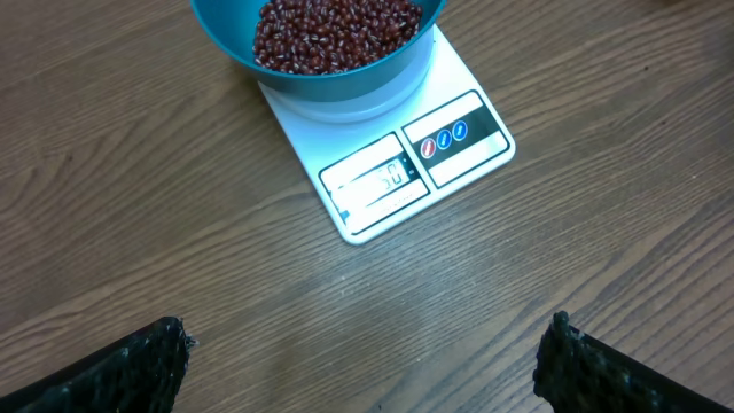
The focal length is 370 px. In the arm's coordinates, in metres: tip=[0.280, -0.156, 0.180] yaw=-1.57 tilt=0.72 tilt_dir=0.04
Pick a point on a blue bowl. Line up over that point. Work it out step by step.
Blue bowl: at (227, 17)
Going straight down, the gripper lands at: (374, 320)
Error right in the picture ~ -0.102 m
Error up in the picture ~ 0.202 m
Picture right, in the arm's axes = (cos(yaw), sin(yaw)) = (cos(-1.57), sin(-1.57)) = (0.001, -1.000)
Picture up, in the arm's axes = (-sin(yaw), cos(yaw)) = (1.000, 0.001)
Move = error right * picture right + error up * picture up = -0.102 * (0.001, -1.000) + 0.202 * (1.000, 0.001) = (0.202, 0.102) m
Goal = tip + move = (0.280, -0.156) + (0.202, 0.102) = (0.482, -0.054) m
Distance to move = sqrt(0.202**2 + 0.102**2) = 0.226 m
Lined up before moving (within 0.02 m)? 0.226 >= 0.02, so no
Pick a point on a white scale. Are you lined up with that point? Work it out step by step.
White scale: at (393, 147)
Going straight down, the gripper lands at: (374, 320)
Error right in the picture ~ 0.014 m
Error up in the picture ~ 0.127 m
Picture right, in the arm's axes = (cos(yaw), sin(yaw)) = (cos(-1.57), sin(-1.57)) = (0.001, -1.000)
Picture up, in the arm's axes = (-sin(yaw), cos(yaw)) = (1.000, 0.001)
Move = error right * picture right + error up * picture up = 0.014 * (0.001, -1.000) + 0.127 * (1.000, 0.001) = (0.127, -0.014) m
Goal = tip + move = (0.280, -0.156) + (0.127, -0.014) = (0.407, -0.170) m
Distance to move = sqrt(0.127**2 + (-0.014)**2) = 0.128 m
Lined up (within 0.02 m)? 0.128 >= 0.02, so no
